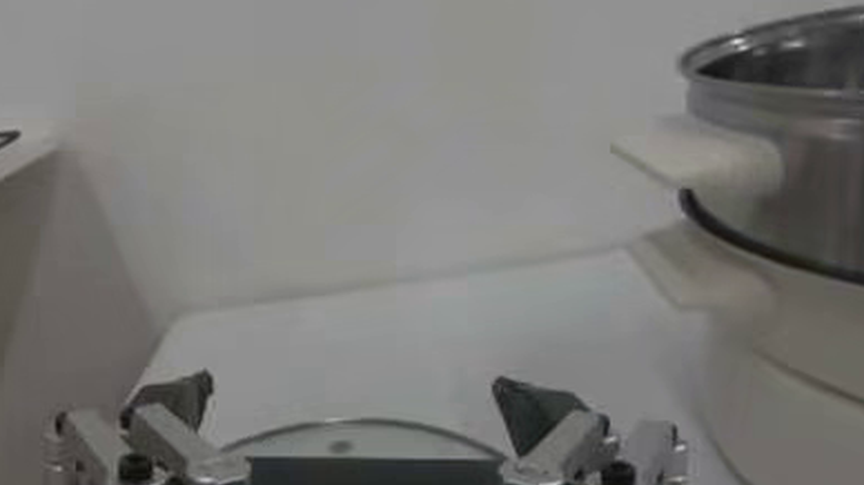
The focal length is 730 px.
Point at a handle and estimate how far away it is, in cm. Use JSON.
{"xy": [698, 156], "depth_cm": 31.9}
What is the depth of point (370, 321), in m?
0.66
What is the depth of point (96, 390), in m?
0.82
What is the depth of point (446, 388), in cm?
53.7
